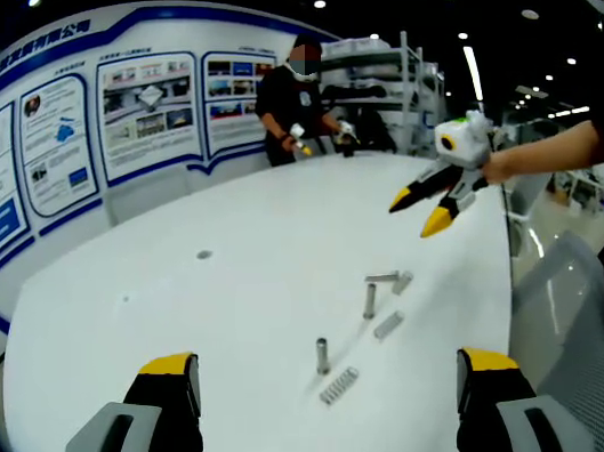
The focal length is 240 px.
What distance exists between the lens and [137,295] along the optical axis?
0.39 metres

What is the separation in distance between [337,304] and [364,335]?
0.241ft

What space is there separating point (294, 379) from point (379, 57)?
2.80 metres

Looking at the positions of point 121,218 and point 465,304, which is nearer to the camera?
point 465,304

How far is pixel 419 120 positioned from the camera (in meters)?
2.69

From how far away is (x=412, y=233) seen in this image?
0.54 meters

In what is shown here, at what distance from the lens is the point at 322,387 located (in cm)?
22.9

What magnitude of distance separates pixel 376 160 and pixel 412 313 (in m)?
1.29

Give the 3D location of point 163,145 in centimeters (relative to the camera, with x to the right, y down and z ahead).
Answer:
(-122.5, -71.8, 180.6)

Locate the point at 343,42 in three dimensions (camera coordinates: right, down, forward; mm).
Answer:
(404, -2105, 2158)

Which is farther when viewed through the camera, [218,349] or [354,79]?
[354,79]

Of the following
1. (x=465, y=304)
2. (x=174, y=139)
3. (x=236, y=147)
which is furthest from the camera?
(x=236, y=147)

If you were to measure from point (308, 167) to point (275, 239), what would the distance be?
2.715ft

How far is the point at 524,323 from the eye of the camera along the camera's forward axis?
242 mm

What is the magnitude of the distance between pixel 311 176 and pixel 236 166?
5.203 ft

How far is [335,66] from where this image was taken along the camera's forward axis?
265.2cm

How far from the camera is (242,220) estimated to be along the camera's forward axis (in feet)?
2.25

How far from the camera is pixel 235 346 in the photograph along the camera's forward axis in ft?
0.95

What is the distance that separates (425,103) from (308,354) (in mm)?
3599

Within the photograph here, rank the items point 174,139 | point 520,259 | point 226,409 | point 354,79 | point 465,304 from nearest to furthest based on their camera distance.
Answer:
point 226,409 < point 465,304 < point 520,259 < point 174,139 < point 354,79

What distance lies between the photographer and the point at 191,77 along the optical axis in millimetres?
1766

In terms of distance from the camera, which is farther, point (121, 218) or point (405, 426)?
point (121, 218)

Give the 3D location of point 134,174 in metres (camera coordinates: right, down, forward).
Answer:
(-1.426, -0.457, 1.661)
